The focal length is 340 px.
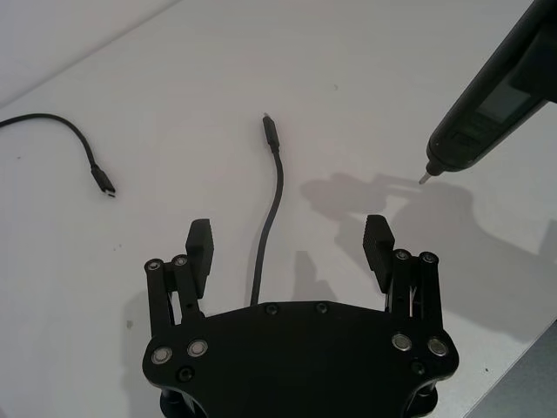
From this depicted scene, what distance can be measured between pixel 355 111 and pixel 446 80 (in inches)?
4.27

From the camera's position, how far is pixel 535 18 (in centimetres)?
9.7

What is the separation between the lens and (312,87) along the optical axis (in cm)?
34.9

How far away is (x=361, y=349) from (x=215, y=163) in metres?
0.232

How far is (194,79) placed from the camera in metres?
0.356

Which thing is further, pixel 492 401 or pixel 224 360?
pixel 492 401

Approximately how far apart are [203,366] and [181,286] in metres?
0.050

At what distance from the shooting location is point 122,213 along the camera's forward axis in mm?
275

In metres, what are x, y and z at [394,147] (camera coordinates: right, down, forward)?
(0.105, -0.056, 0.308)

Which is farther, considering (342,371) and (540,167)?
(540,167)

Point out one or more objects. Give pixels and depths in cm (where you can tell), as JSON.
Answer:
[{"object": "data cable", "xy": [279, 180]}, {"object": "table", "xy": [173, 104], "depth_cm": 33.7}]

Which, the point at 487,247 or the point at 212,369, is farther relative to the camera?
the point at 487,247

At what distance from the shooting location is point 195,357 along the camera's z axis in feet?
0.316

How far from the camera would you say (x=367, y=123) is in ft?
1.060

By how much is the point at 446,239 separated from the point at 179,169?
0.737 feet

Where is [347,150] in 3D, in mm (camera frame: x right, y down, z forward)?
(63, -54, 306)

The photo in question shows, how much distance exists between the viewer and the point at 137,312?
23.5 cm

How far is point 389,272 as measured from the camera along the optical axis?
14.7 cm
